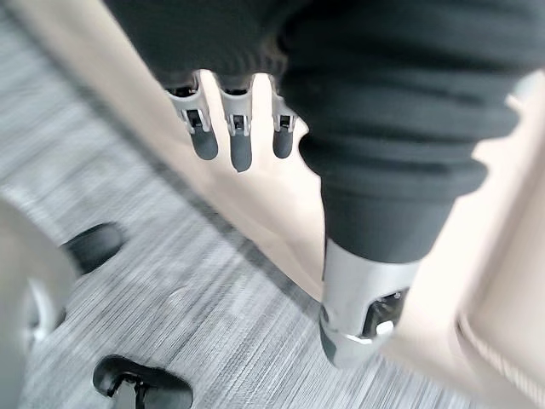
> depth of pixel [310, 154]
It's 2.4 in away.
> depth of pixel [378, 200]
It's 2.5 in away.
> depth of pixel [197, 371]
It's 21.1 in away.
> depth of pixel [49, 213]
It's 19.0 in away.
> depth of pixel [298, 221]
It's 10.4 in away.
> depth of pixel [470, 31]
It's 1.6 in away.
